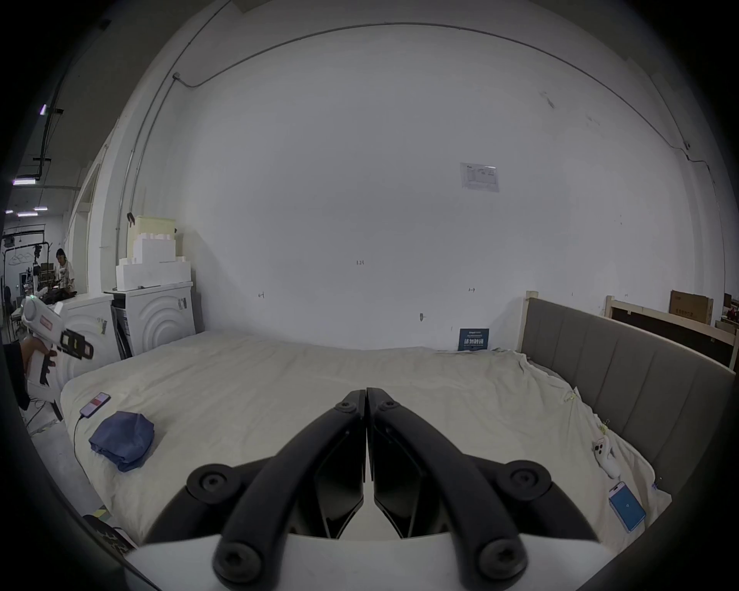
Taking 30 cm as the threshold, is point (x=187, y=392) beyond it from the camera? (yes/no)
Yes
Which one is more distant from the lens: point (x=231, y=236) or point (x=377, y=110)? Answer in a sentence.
In terms of distance to the camera, between point (x=231, y=236) and point (x=377, y=110) the larger belongs to point (x=231, y=236).
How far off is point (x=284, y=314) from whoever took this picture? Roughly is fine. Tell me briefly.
Point (x=284, y=314) lies at roughly 128 cm from the camera.
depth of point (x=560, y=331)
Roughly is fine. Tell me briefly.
The z-distance from the camera to point (x=560, y=331) is 66 cm.
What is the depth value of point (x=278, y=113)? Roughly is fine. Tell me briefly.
Point (x=278, y=113) sits 111 cm from the camera.
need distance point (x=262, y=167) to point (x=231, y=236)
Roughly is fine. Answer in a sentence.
Measured in 3D, the distance from point (x=262, y=167) to point (x=231, y=236) is 52 cm.
